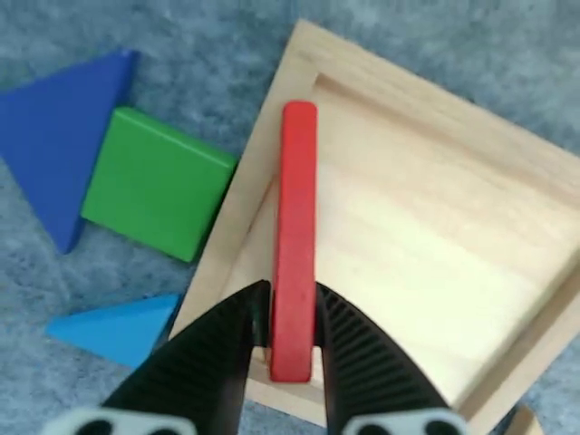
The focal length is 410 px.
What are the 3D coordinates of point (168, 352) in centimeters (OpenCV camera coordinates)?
(-3.0, 3.0, 9.2)

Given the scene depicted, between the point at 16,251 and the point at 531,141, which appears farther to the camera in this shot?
the point at 16,251

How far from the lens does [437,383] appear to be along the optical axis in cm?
15.4

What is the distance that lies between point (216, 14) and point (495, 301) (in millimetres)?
125

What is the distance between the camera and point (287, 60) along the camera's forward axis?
0.106 m

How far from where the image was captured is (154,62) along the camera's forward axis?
4.53 inches

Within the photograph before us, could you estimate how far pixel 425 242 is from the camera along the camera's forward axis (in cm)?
13.2

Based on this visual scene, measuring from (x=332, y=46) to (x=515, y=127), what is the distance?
2.11 inches

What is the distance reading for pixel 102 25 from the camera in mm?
112

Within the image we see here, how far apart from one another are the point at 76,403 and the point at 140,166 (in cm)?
11.0

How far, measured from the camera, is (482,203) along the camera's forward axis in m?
0.126

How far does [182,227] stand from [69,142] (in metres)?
0.038

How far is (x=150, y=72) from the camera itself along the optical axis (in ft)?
0.381

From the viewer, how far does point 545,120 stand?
118mm

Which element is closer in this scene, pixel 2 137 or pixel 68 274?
pixel 2 137

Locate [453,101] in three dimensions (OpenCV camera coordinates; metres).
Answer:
(0.040, -0.031, 0.108)

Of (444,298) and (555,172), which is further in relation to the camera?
(444,298)
